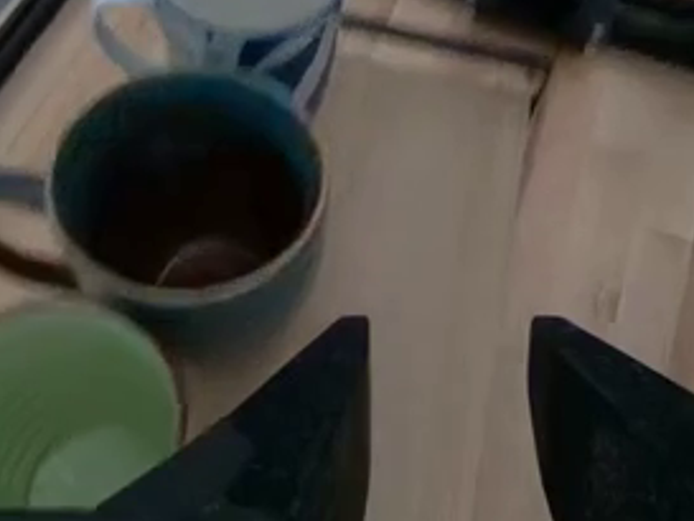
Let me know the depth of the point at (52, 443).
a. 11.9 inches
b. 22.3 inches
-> a.
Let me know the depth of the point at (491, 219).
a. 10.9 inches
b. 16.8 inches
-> b.
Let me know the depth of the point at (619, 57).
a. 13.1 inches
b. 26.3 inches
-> b.
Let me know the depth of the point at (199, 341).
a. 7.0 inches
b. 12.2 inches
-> b.
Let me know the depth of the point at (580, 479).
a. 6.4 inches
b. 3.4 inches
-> b.
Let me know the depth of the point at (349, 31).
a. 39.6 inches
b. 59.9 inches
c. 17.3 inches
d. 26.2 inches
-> d.
